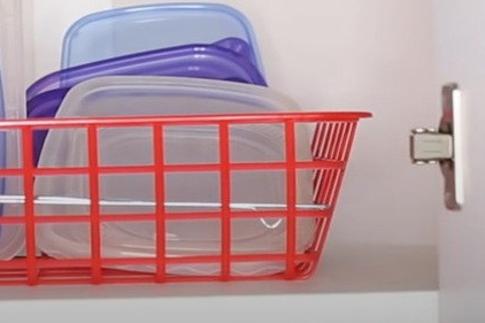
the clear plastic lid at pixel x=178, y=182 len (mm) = 157
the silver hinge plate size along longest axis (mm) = 62
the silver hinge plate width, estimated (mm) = 26
